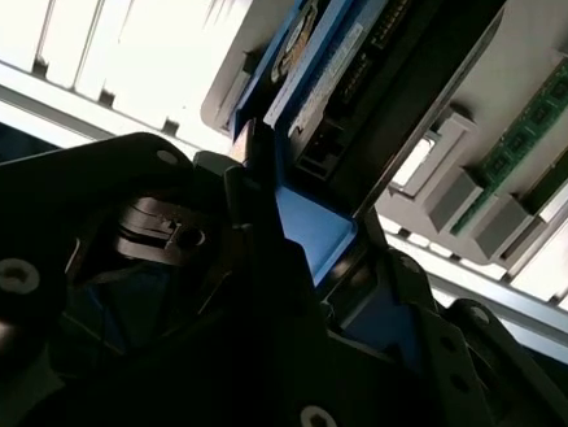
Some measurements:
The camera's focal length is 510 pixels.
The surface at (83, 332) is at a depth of 56.6 inches.
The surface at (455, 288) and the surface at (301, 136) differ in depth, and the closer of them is the surface at (301, 136).
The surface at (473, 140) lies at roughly 11.5 inches from the camera.
